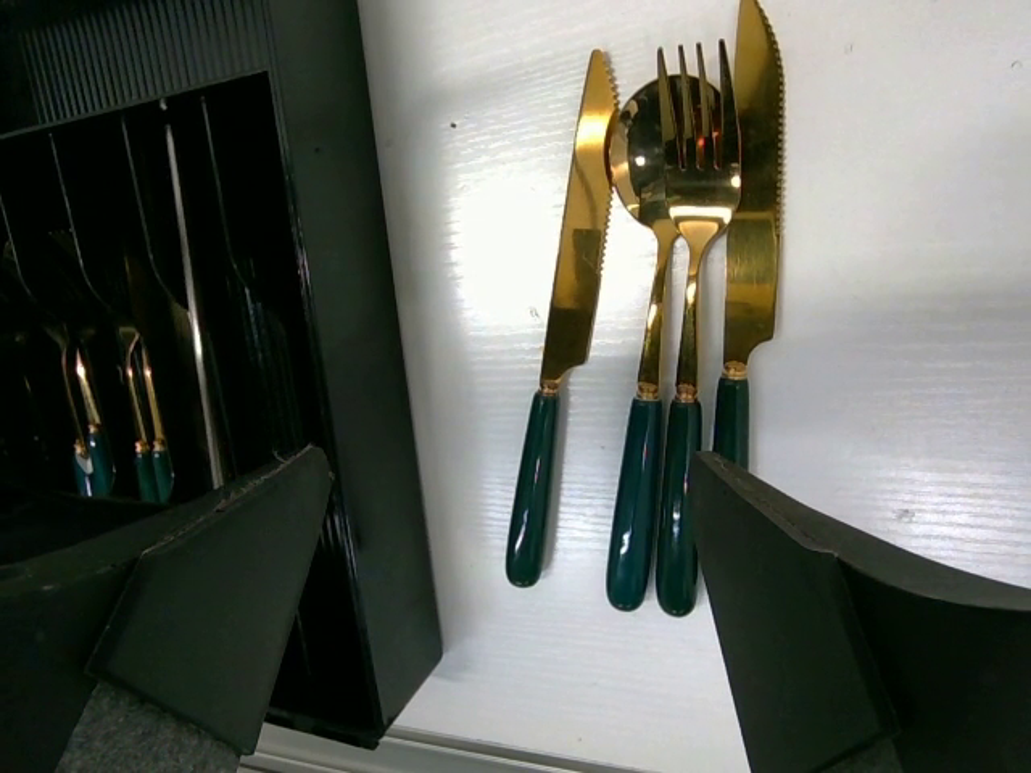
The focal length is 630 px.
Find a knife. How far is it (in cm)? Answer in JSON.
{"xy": [588, 194], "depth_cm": 21.6}
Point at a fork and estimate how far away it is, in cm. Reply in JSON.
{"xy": [703, 144], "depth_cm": 19.2}
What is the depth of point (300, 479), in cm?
13.2
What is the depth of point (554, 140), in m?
0.217
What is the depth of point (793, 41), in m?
0.185
